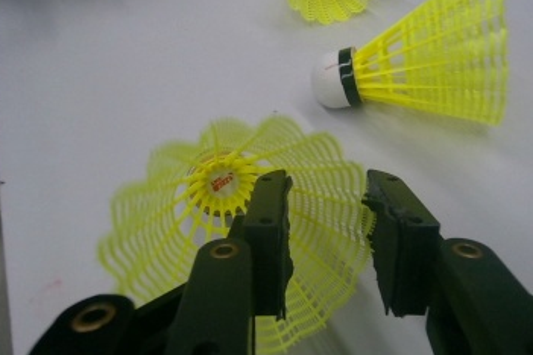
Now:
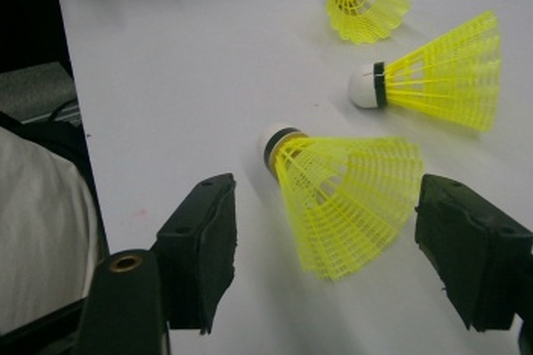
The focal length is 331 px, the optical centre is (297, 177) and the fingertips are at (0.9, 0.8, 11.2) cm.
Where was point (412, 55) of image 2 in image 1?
[386, 34]
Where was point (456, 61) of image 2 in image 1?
[444, 37]
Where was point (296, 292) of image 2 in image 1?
out of view
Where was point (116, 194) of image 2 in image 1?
[27, 260]
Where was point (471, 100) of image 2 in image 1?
[471, 89]
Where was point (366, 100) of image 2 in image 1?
[334, 100]
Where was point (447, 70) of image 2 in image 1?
[433, 51]
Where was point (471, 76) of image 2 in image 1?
[467, 56]
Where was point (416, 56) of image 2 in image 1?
[392, 36]
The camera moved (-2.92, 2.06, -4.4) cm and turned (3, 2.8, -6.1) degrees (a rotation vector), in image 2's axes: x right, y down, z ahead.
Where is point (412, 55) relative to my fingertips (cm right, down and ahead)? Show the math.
Match in image 1: (386, 34)
Lens distortion: small
With the camera's turn undone = (386, 34) rotated by (-3, -2.8, 6.1) degrees = (381, 65)
Disparity in x = 381 - 412 = -31 px
Pixels from centre = 381 - 297 = 84 px
Depth = (focal length * move right - pixels from centre * move ahead) / disparity = (331 * (-2.92) - 84 * (-4.4)) / (-31) = (-966.52 - (-369.6)) / (-31) = -596.92 / (-31) = 19.3 cm
Right of the camera = (x - centre x) * depth / focal length = (412 - 297) * 19.3 / 331 = 6.7 cm
Down from the camera = (y - centre y) * depth / focal length = (55 - 177) * 19.3 / 331 = -7.1 cm
From the fingertips = (right, down, depth) - fingertips = (6.7, -7.1, 19.3) - (0.9, 0.8, 11.2) = (5.8, -7.9, 8.1) cm
Between the fingers? no
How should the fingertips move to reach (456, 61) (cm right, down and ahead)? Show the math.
Match in image 1: (444, 37)
Lens distortion: small
With the camera's turn undone = (444, 37) rotated by (-3, -2.8, 6.1) degrees = (435, 74)
Disparity in x = 435 - 456 = -21 px
Pixels from centre = 435 - 297 = 138 px
Depth = (focal length * move right - pixels from centre * move ahead) / disparity = (331 * (-2.92) - 138 * (-4.4)) / (-21) = (-966.52 - (-607.2)) / (-21) = -359.32 / (-21) = 17.1 cm
Right of the camera = (x - centre x) * depth / focal length = (456 - 297) * 17.1 / 331 = 8.2 cm
Down from the camera = (y - centre y) * depth / focal length = (61 - 177) * 17.1 / 331 = -6.0 cm
From the fingertips = (right, down, depth) - fingertips = (8.2, -6.0, 17.1) - (0.9, 0.8, 11.2) = (7.3, -6.8, 5.9) cm
Between the fingers? no
